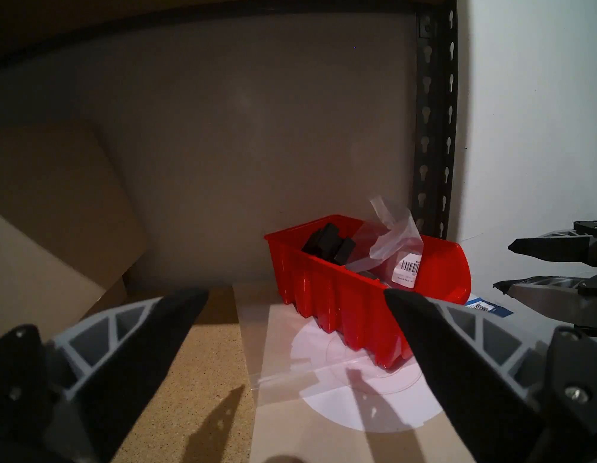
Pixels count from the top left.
[request] please estimate depth for the bin at (346,299)
Answer in inches. Digits only.
[reply] 8.5
[request] What's the 3D distance the spot at pixel (481,231) to the bin at (346,299)? Answer in inches. Digits only.
[reply] 13.4
[request] What is the true 3D distance from the spot at pixel (62,189) to the spot at pixel (471,351)? Answer in inches. Digits only.
[reply] 13.2
[request] How far from the spot at pixel (494,178) is the spot at pixel (253,122)? Answer in inches. Digits only.
[reply] 14.2
[request] Of the spot at pixel (471,351) and the spot at pixel (346,160), which one is farther from the camera?
[reply] spot at pixel (346,160)
[request] How far off is the spot at pixel (62,189) from whoever took this picture? Answer in inches. Digits only.
[reply] 9.9
[request] How far is it from the spot at pixel (346,160) over to the spot at pixel (153,107)? Answer in inches. Digits only.
[reply] 10.3
[request] Need depth of the spot at pixel (253,122) from the camera. Answer in inches. Digits only.
[reply] 14.1
